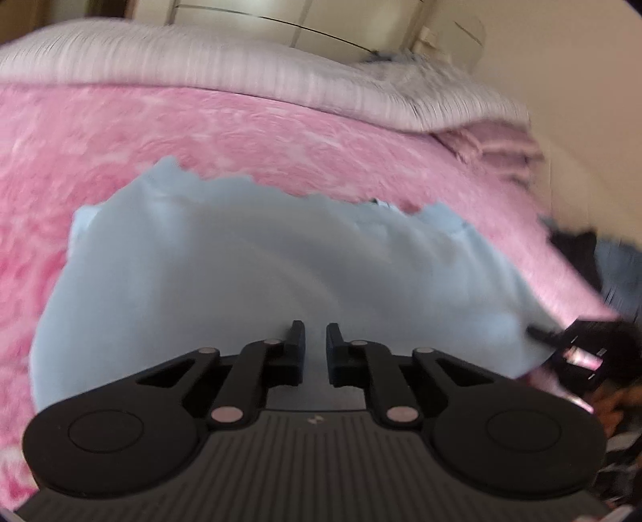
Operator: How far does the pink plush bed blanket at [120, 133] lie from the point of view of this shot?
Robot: 34.9 cm.
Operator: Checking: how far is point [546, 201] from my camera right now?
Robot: 92.0 cm.
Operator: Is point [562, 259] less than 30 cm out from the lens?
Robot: No.
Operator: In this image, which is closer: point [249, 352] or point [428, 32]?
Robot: Point [249, 352].
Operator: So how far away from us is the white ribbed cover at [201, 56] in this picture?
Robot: 52.9 cm.
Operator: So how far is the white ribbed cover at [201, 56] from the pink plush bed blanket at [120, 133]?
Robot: 32.3 cm.
